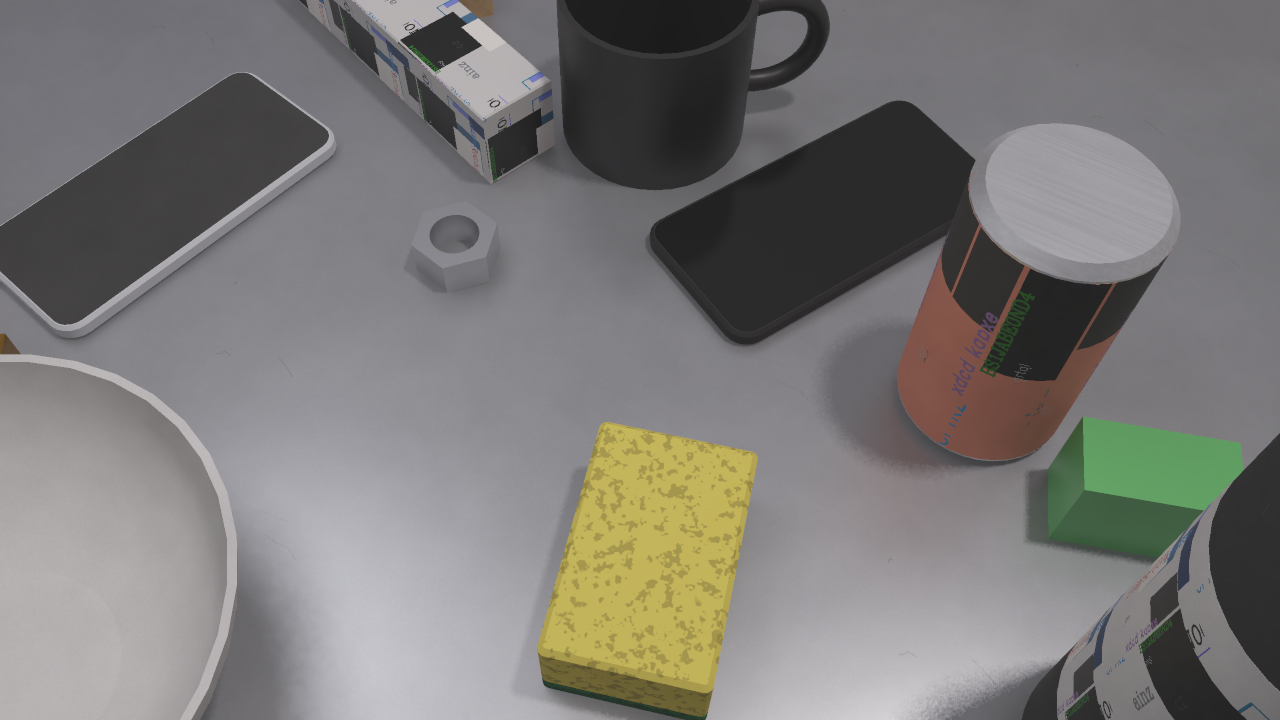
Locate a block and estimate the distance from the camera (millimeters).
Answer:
(1134,485), 401 millimeters

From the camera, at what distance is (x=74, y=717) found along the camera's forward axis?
0.387 meters

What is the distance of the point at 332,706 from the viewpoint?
1.295 feet

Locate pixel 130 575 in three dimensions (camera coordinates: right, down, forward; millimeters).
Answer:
(-181, 76, 412)

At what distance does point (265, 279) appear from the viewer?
49.3 centimetres

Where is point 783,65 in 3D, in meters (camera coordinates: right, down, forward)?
(0.066, -0.135, 0.532)

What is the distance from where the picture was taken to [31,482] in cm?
41.8

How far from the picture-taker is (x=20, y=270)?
0.483 metres

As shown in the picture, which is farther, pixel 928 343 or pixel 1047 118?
pixel 1047 118

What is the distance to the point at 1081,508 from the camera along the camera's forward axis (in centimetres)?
41.1

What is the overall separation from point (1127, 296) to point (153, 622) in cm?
34.1

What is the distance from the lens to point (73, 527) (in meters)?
0.419

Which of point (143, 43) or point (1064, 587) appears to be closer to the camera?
point (1064, 587)

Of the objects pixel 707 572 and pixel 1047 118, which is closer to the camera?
pixel 707 572

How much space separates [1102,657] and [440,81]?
1.131 ft

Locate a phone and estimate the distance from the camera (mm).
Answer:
[157, 202], 504 mm

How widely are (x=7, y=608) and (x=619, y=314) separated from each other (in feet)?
0.822

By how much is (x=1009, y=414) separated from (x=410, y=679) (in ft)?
0.757

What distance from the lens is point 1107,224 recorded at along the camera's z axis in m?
0.358
